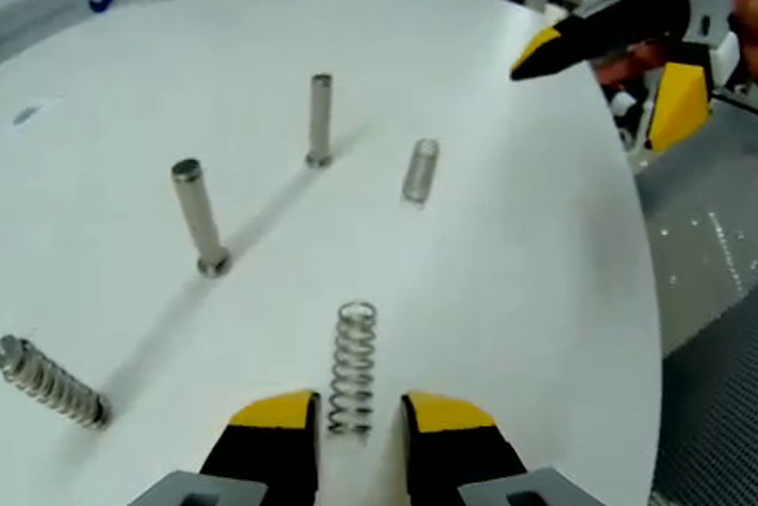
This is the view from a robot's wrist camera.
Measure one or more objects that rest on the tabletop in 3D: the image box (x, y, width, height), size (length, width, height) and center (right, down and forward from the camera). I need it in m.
- metal pin: [171, 158, 60, 120], [0.014, 0.010, 0.057], [-0.072, -0.010, 0.131] m

